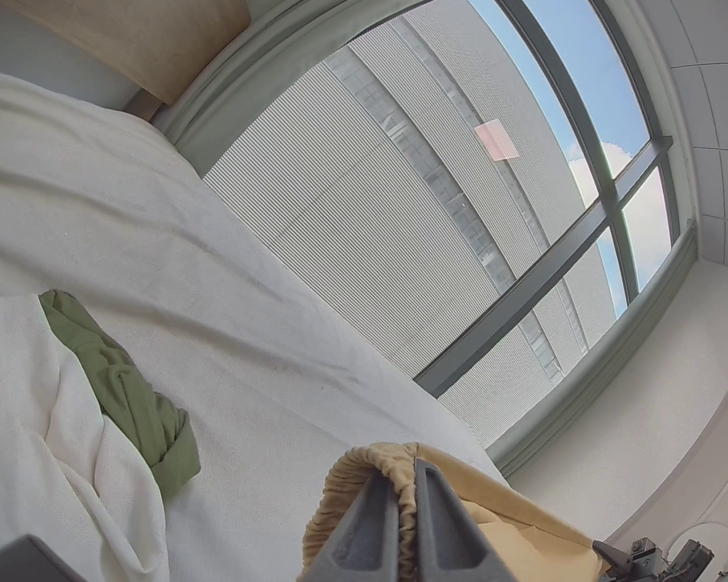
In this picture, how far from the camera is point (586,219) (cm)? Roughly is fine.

Around 126 cm.

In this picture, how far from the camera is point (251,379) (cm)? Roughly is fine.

Around 31 cm.

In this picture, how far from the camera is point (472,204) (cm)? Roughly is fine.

Around 117 cm.

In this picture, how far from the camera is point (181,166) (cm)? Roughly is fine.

Around 70 cm.

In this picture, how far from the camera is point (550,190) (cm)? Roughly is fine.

Around 123 cm.

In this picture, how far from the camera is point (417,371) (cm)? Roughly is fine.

Around 135 cm.

